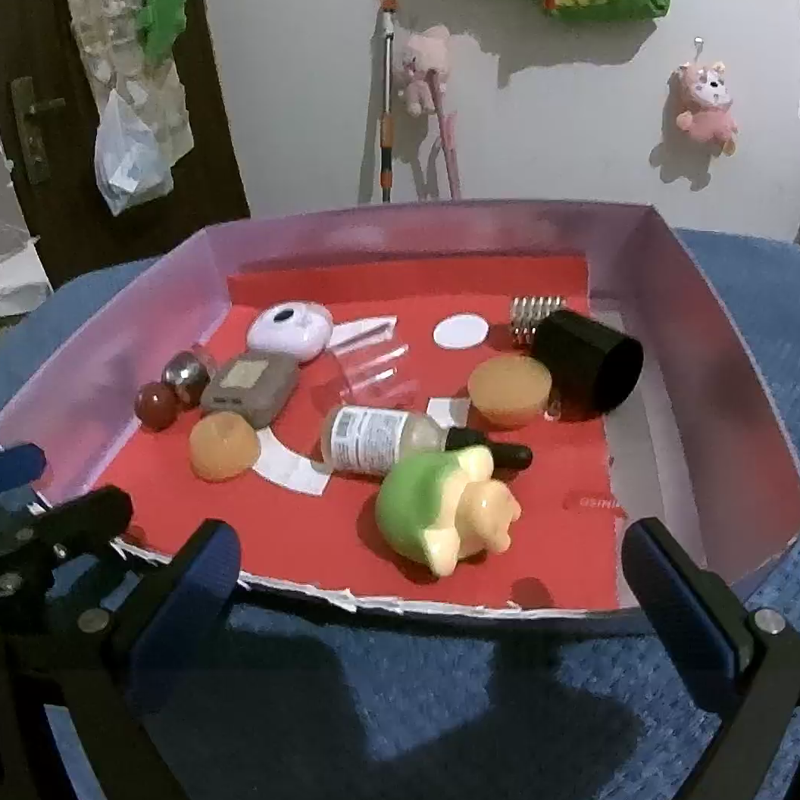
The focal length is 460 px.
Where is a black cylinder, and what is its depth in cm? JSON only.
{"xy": [594, 364], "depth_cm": 18.2}
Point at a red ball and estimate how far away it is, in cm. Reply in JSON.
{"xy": [156, 405], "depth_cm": 22.5}
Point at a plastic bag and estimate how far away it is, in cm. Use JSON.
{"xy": [131, 169], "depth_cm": 81.0}
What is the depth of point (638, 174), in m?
1.099
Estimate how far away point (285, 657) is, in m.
0.137
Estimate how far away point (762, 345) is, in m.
0.235
